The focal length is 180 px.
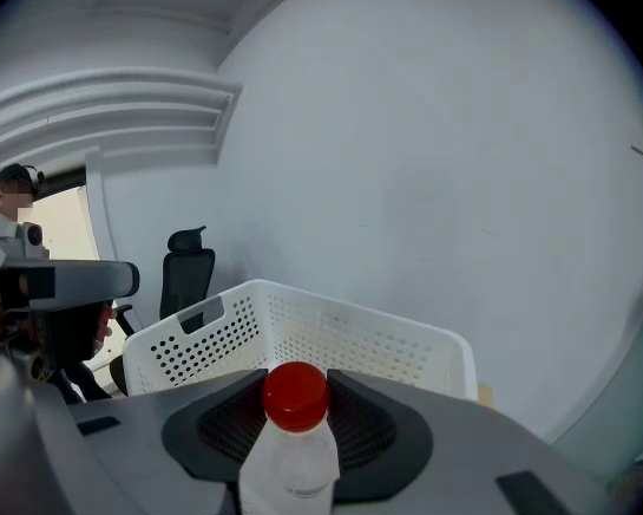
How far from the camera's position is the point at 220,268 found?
1.476 meters

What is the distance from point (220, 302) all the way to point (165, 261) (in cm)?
113.0

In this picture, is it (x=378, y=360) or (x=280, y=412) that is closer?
(x=280, y=412)

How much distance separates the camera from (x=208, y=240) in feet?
4.445

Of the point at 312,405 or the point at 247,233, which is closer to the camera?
the point at 312,405

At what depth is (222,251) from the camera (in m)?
1.491

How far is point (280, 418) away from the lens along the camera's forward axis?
63mm

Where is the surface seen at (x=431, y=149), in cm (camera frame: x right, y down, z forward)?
(35.4, -35.0, 50.2)

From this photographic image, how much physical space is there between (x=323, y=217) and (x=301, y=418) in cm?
79.3

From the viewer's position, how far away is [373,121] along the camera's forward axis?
57.9cm

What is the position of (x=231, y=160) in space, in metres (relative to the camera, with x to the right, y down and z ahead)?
(-0.633, -0.733, 1.149)

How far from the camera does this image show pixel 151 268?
1.004 m

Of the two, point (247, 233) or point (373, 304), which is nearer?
point (373, 304)

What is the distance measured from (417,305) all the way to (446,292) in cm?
12.2

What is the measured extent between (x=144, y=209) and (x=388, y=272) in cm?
159.7

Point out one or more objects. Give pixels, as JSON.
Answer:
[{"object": "clear red-capped bottle", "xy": [288, 474]}]

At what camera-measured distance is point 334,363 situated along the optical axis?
26.9 cm

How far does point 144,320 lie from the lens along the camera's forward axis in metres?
0.956
